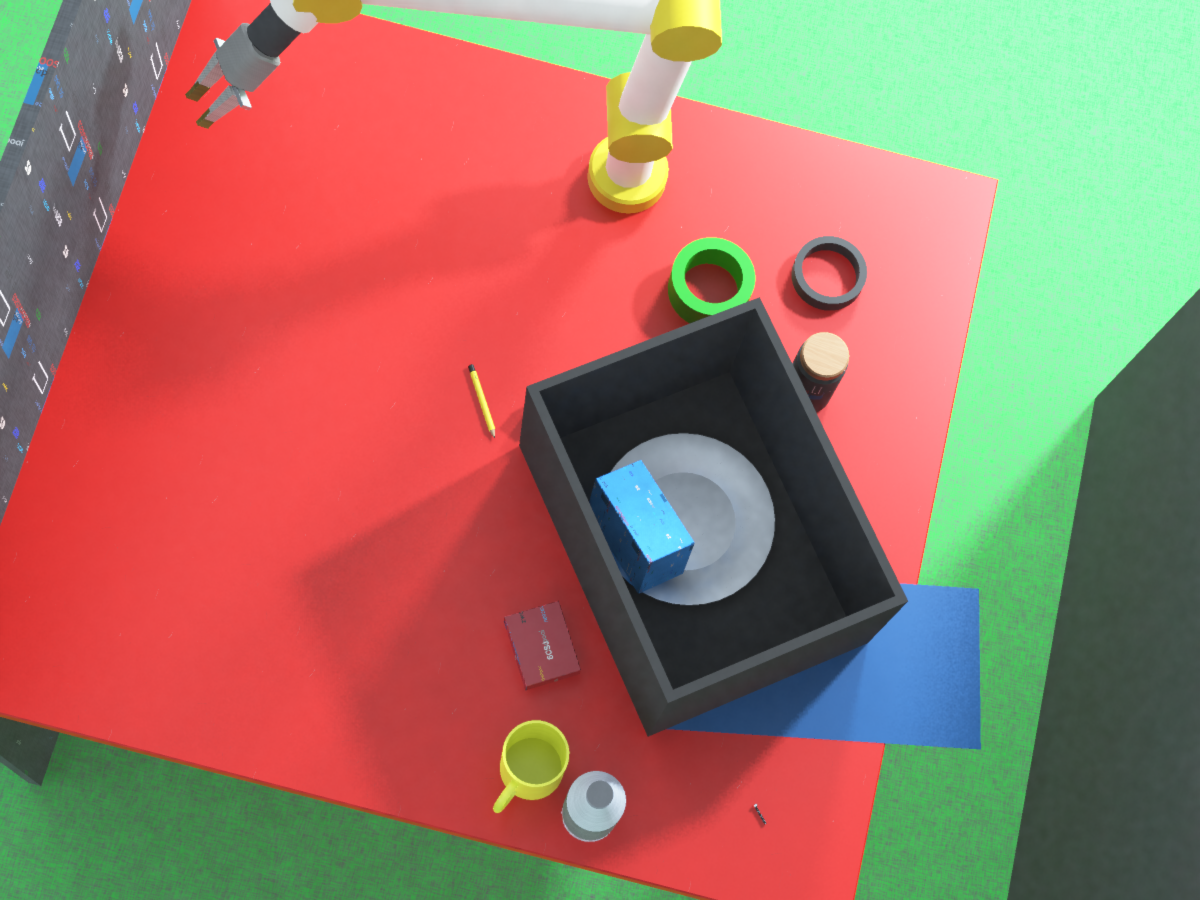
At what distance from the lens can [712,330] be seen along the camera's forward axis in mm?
2313

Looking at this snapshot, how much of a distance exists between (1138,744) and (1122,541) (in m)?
0.413

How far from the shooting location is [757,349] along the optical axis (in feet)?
7.729

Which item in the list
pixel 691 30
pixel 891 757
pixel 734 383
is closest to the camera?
pixel 691 30

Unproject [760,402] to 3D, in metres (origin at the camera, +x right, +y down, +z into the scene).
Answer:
(0.200, -0.059, 2.427)

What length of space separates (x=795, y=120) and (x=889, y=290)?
87.7 centimetres

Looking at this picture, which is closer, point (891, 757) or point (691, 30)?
point (691, 30)

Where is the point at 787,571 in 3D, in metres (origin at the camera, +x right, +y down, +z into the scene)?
(0.234, 0.152, 2.432)

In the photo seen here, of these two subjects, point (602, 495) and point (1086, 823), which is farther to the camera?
point (1086, 823)

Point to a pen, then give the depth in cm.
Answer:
[482, 399], 246.6 cm

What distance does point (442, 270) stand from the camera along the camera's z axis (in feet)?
8.283

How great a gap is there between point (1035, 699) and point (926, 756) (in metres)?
0.202

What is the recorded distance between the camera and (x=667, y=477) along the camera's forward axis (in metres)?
2.453

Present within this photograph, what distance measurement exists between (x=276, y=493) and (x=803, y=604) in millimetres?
668

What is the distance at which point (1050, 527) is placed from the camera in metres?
3.170

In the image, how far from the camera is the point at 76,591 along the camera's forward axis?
2357 mm

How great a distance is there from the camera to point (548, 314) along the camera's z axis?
8.259 feet

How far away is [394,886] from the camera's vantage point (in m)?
2.912

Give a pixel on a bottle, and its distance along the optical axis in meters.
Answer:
(593, 806), 2.168 meters
